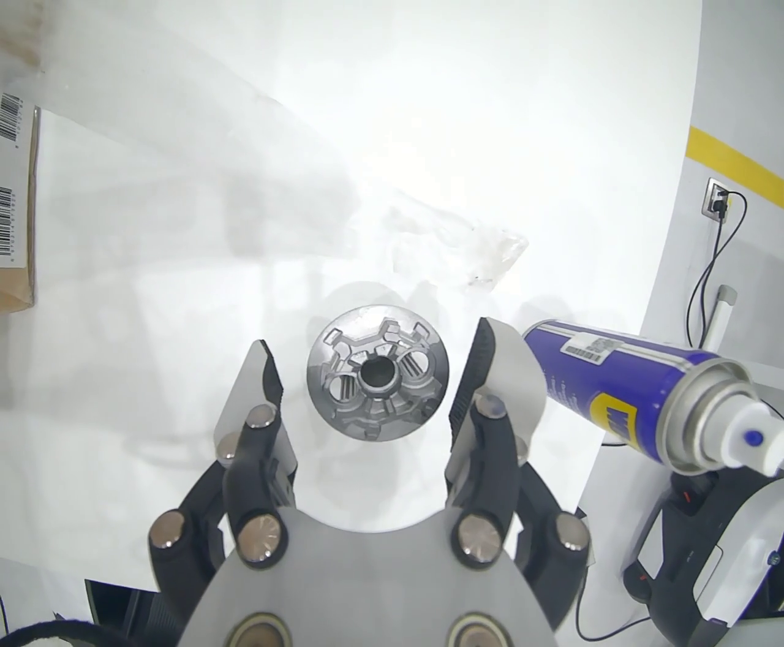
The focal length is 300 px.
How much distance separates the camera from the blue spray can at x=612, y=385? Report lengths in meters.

0.116 m.

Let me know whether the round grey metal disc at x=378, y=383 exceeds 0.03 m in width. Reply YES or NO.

YES.

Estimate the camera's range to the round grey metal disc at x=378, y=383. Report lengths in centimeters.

11.4 cm.

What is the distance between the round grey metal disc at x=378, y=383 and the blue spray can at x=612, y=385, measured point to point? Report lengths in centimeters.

9.4 cm.

